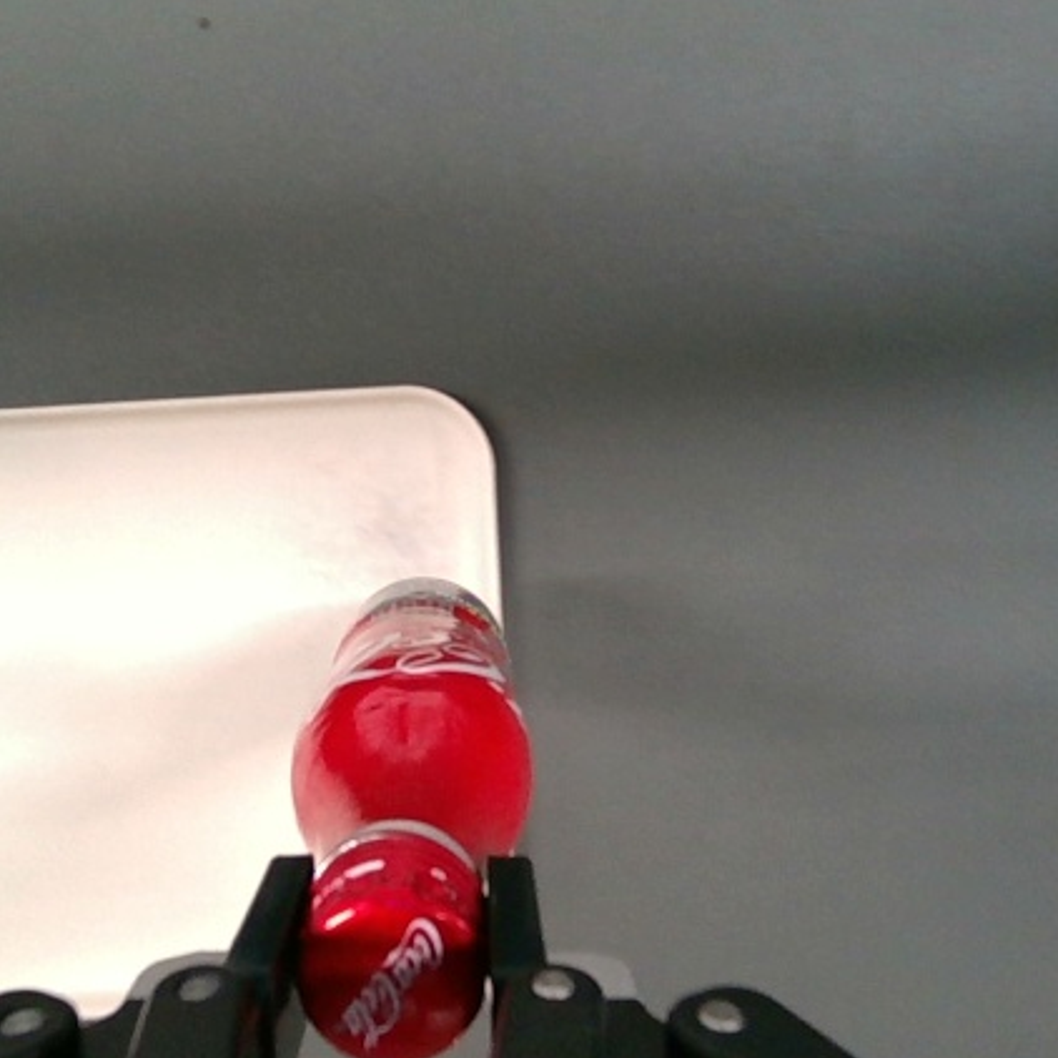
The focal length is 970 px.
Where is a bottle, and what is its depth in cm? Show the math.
Position in the image: (412, 760)
Edges: (299, 821), (525, 821)
Apparent size = 525 − 299 = 226 px
True size ≈ 4.3 cm
Distance = focal length × true size / apparent size = 970 × 4.3 / 226 = 18.5 cm
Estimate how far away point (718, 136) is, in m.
0.386
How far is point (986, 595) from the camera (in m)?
0.407
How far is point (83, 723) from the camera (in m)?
0.415
